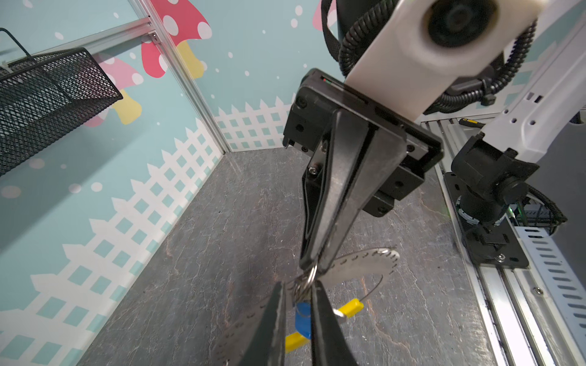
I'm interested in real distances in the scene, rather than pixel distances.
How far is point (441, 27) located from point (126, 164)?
68.3 centimetres

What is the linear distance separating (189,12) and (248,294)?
69.6 cm

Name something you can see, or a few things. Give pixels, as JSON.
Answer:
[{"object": "yellow segment", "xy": [350, 308]}, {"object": "keyring", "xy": [310, 278]}, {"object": "dotted strap", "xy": [365, 264]}, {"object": "key", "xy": [302, 317]}]

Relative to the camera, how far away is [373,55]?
107 millimetres

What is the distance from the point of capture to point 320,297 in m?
0.080

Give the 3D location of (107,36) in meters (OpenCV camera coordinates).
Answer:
(-0.450, -0.311, 0.484)

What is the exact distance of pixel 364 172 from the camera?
0.108 metres

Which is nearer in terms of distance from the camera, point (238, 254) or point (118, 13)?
point (238, 254)

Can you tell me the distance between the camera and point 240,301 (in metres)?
0.401

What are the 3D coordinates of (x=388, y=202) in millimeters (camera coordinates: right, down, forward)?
(70, 18, 157)

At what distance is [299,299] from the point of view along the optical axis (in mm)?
98

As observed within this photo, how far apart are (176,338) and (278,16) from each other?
709 millimetres

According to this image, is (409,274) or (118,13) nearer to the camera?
(409,274)

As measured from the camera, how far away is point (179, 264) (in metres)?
0.504

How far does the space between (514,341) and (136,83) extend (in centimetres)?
90.4

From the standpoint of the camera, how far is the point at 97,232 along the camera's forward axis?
1.570 feet

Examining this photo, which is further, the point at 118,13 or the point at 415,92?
the point at 118,13

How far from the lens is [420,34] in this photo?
87mm
